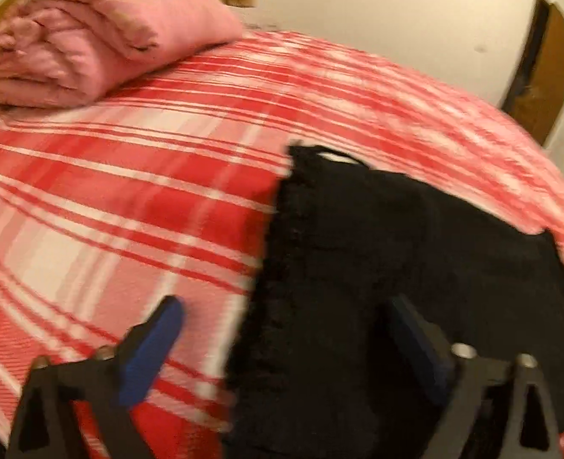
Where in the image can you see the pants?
(397,276)

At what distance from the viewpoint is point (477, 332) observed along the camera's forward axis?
3.95 inches

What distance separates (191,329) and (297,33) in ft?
4.584

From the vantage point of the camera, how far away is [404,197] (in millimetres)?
127

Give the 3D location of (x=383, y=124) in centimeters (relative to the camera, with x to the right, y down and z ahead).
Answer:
(13.4, -13.8, 30.7)

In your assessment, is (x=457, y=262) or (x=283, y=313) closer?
(x=283, y=313)

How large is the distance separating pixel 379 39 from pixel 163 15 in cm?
202.7

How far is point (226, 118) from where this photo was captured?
9.12 inches

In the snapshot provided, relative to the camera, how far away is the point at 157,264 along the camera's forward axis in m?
0.124

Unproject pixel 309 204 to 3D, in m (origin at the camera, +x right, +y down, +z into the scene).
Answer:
(0.012, -0.011, 0.113)

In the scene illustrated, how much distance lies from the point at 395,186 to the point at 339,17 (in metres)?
2.113

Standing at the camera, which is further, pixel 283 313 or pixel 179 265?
pixel 179 265

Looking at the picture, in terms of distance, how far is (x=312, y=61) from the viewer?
0.509 meters

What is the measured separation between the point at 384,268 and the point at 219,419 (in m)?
0.097

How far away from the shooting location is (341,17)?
4.814 ft

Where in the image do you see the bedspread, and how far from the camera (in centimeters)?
[98,212], 13.6 centimeters

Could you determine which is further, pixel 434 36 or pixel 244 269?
pixel 434 36

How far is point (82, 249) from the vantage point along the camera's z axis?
119 millimetres

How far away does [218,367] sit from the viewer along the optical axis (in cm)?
10.0

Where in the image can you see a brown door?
[546, 71]
